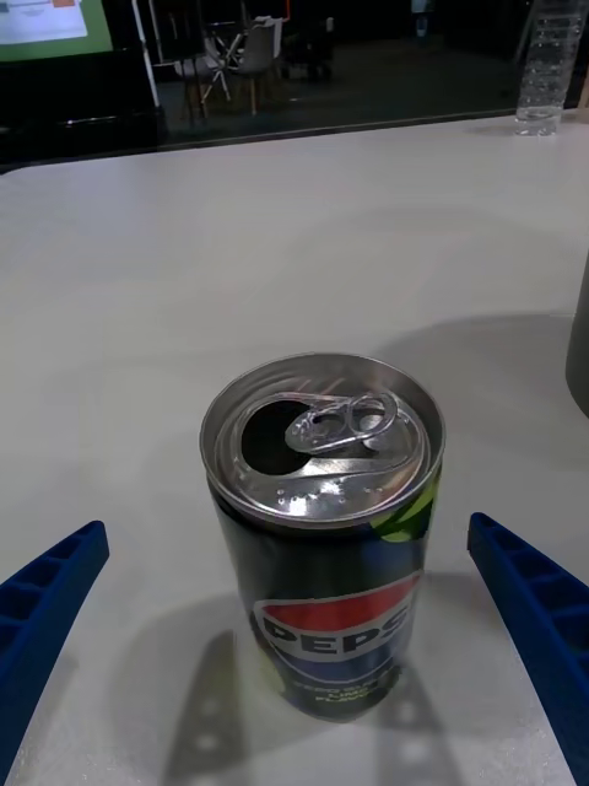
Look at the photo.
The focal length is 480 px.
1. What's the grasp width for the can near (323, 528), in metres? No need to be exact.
0.05 m
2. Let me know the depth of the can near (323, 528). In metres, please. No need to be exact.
0.09 m
